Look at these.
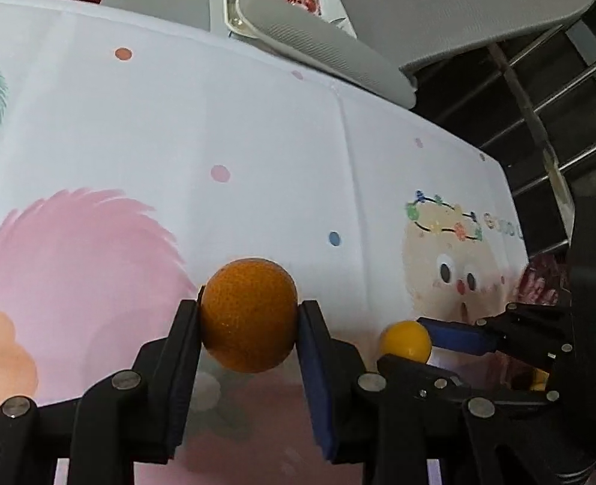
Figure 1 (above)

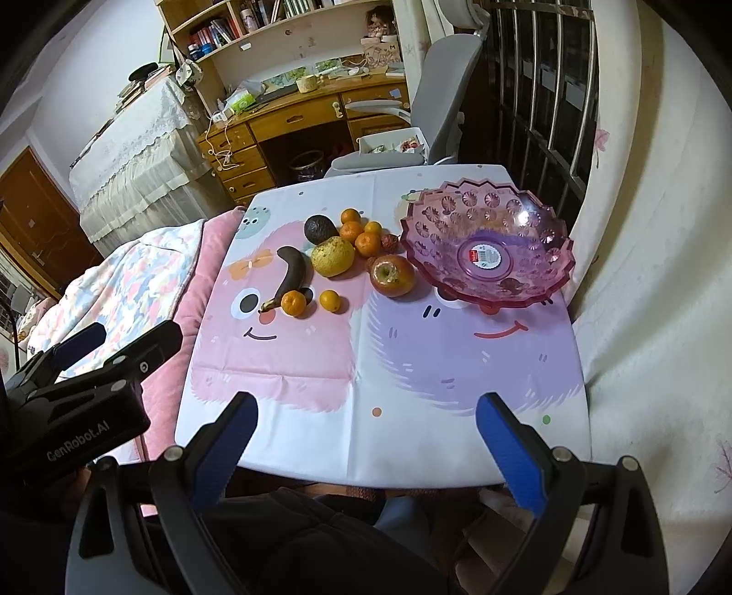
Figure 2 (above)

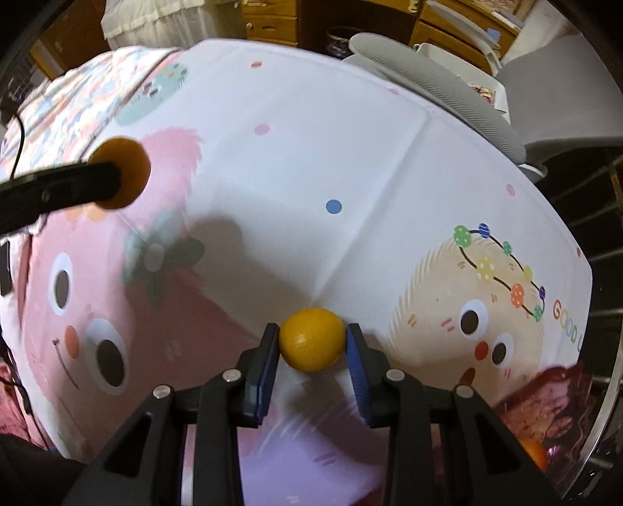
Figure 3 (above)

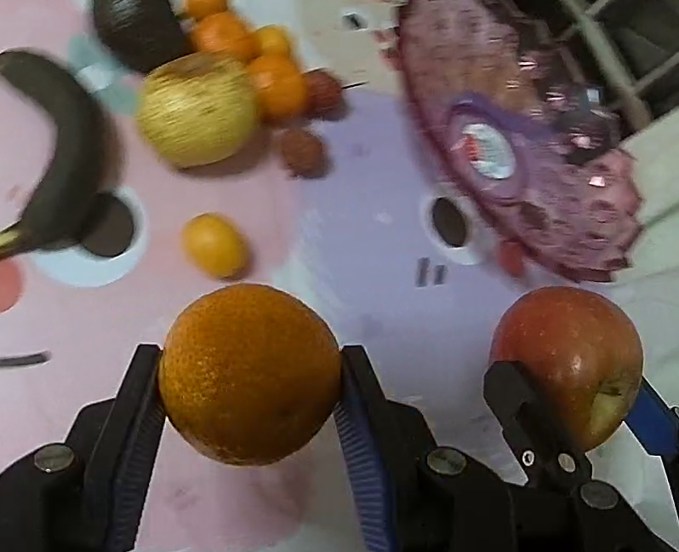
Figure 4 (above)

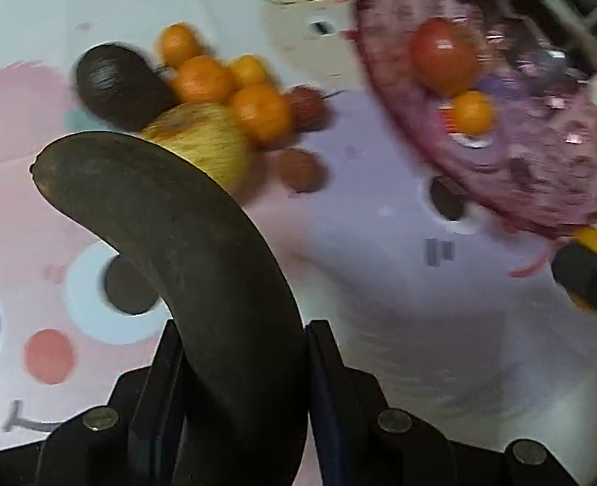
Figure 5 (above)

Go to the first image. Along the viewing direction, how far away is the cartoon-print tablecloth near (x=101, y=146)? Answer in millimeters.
I'd say 185 millimeters.
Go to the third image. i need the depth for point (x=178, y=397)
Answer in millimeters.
Depth: 65 millimeters.
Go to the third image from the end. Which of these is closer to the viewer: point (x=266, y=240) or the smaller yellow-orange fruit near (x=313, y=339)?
The smaller yellow-orange fruit near (x=313, y=339), it seems.
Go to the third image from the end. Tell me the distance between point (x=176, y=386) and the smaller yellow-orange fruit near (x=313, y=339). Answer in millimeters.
Roughly 114 millimeters.
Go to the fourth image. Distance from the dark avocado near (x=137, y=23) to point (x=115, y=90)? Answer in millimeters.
48 millimeters
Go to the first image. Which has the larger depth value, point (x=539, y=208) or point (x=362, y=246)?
I think point (x=539, y=208).
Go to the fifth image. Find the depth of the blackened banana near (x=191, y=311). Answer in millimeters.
Roughly 100 millimeters from the viewpoint.
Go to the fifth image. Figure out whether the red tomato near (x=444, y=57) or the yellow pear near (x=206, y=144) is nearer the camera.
The yellow pear is nearer the lens.
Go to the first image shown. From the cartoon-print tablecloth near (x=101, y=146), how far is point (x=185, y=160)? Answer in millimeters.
52 millimeters or so.
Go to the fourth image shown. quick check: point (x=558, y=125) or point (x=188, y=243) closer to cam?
Pretty sure it's point (x=188, y=243).
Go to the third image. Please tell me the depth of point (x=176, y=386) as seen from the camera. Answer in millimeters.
Approximately 134 millimeters.
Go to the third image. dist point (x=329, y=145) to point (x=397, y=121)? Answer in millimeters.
The distance is about 70 millimeters.
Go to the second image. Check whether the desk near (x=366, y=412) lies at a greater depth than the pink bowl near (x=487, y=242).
No
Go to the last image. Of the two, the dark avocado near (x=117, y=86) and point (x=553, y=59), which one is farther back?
Point (x=553, y=59) lies farther out.
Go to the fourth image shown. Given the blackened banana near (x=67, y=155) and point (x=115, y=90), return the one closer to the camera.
The blackened banana near (x=67, y=155) sits closer.
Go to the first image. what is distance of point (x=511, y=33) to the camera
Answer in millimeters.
Depth: 356 millimeters.
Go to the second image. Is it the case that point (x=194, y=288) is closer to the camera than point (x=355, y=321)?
No
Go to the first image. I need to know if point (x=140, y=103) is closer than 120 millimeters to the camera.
No
